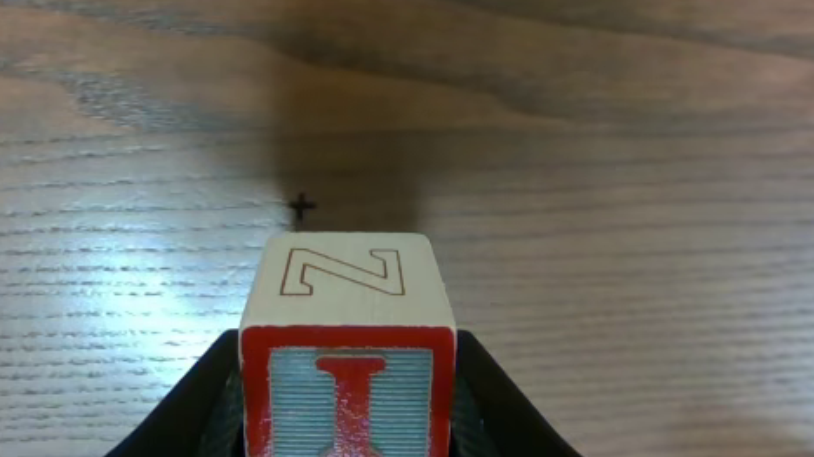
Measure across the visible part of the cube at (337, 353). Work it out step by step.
True size: about 2.9 cm
Edge pixels: (239, 353), (454, 353)
Size in pixels = 454 - 239 = 215 px
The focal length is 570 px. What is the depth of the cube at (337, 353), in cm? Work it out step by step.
Depth = focal length * true size / size in pixels = 570 * 2.9 / 215 = 7.7 cm
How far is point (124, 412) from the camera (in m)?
0.138
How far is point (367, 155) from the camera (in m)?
0.127
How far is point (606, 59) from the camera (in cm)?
12.5
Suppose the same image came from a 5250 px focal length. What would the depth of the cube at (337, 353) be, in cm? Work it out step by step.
Depth = focal length * true size / size in pixels = 5250 * 2.9 / 215 = 70.8 cm
